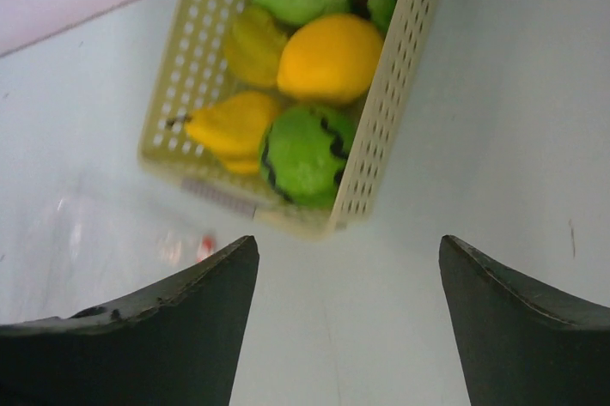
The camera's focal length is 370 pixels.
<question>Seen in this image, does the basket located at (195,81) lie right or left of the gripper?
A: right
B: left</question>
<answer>B</answer>
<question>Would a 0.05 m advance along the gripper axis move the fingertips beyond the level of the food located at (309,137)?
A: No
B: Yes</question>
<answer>A</answer>
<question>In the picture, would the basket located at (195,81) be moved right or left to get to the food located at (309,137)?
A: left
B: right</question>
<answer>B</answer>
